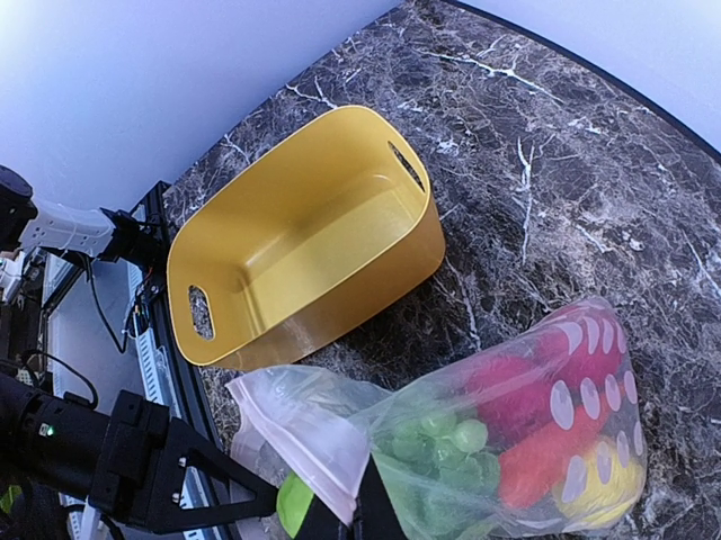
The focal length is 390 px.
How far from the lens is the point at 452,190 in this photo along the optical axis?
0.444m

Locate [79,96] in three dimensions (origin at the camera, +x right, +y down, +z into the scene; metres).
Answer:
(-0.519, -0.336, 0.562)

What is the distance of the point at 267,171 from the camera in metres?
0.452

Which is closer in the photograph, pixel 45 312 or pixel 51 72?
pixel 51 72

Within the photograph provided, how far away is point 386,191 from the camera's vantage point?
480 mm

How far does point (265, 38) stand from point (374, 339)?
0.606m

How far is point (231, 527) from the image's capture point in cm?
39.3

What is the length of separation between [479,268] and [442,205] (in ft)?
0.309

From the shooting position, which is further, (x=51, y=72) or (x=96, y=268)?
(x=96, y=268)

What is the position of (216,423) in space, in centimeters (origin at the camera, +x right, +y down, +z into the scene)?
(-17.6, 20.2, 46.4)

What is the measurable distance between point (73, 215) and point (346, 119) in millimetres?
403

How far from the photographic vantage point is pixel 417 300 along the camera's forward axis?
410mm

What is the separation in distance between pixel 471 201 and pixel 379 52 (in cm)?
38.2

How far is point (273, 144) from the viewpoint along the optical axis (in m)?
0.640

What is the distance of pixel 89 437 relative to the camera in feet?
0.535

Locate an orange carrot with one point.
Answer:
(552, 456)

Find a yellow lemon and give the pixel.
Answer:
(608, 484)

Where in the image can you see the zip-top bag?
[338, 422]

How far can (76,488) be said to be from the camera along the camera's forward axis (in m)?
0.148

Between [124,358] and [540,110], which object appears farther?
[124,358]
